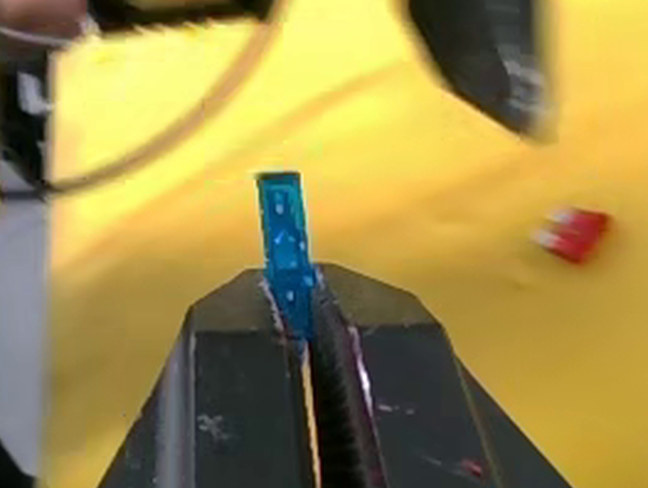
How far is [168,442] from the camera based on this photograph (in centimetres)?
6.8

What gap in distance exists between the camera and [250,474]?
6.5 cm

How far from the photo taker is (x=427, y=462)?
6.7 centimetres

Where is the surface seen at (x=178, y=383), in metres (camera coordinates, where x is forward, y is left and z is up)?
(0.072, 0.011, -0.011)

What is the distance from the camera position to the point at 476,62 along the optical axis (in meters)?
0.159

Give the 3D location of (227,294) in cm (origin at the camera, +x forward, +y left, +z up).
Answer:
(8.5, 0.9, -0.4)

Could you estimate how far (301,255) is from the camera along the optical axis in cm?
10.0

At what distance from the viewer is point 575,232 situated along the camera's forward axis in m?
0.309

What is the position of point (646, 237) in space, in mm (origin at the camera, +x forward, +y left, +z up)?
(304, -96, 2)

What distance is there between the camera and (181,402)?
0.071 metres

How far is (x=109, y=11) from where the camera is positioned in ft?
0.620

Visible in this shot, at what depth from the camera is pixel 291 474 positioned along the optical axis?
66mm
